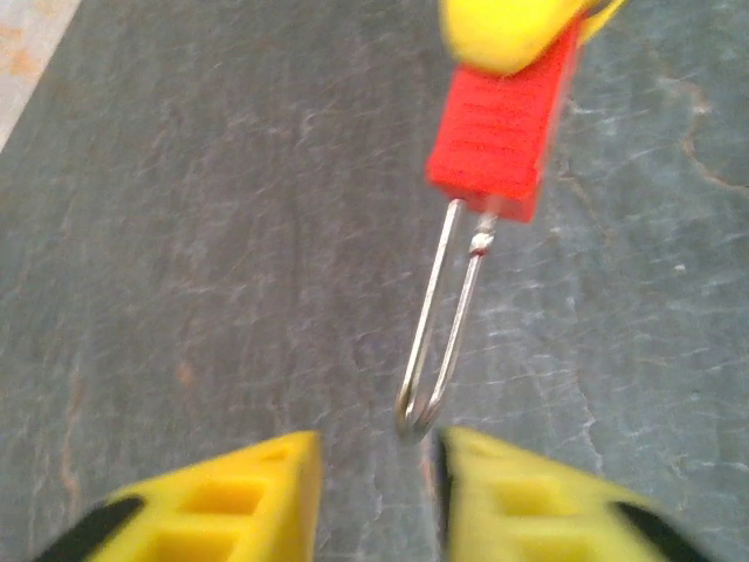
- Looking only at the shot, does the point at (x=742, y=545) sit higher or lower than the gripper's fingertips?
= lower
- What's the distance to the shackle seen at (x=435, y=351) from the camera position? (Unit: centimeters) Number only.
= 26.5
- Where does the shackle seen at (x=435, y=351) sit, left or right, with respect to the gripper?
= right
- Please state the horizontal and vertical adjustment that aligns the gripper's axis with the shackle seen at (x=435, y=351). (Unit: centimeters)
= right by 3.5, down by 8.0
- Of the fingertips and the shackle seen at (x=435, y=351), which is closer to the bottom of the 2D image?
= the fingertips
